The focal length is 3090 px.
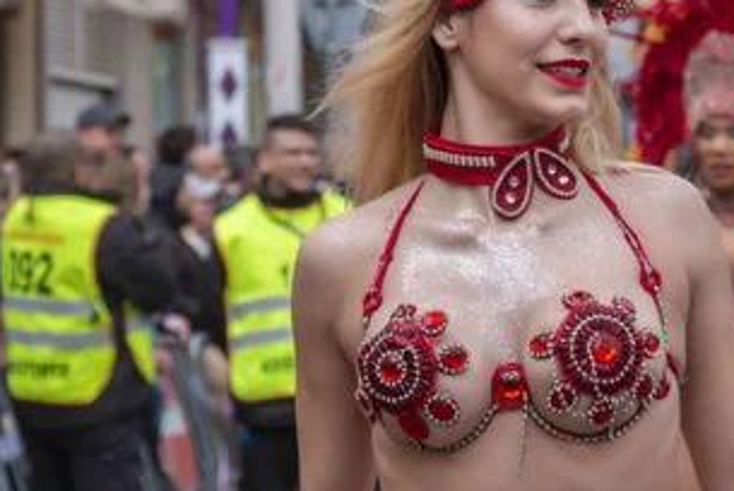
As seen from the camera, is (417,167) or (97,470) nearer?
(417,167)

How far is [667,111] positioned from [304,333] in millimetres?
4524

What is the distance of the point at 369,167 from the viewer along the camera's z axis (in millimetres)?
4542

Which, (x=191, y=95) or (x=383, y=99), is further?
(x=191, y=95)

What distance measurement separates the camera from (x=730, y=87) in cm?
861

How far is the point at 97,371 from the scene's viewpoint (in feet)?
34.8

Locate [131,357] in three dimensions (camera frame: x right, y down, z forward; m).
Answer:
(-0.82, 0.39, 10.79)

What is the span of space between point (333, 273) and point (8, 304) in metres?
6.59

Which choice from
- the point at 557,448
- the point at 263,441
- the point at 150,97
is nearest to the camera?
the point at 557,448

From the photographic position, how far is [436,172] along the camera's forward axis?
437cm

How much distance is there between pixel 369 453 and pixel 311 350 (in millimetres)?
183

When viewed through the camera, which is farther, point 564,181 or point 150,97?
point 150,97

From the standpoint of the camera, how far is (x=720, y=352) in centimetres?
428

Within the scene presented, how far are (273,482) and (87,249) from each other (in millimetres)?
1017

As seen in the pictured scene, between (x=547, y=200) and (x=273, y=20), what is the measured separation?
62.0 feet

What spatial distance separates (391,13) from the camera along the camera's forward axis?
14.4 ft

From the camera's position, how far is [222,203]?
16103mm

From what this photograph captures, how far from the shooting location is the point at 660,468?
13.7 feet

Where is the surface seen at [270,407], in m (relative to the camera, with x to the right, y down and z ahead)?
(-0.33, 0.56, 10.57)

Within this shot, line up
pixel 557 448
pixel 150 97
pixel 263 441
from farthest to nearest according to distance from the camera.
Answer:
pixel 150 97 → pixel 263 441 → pixel 557 448

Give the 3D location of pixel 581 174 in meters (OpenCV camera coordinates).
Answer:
(0.30, -0.10, 4.35)

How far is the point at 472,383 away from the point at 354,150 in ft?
1.82

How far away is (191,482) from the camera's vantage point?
1462 centimetres
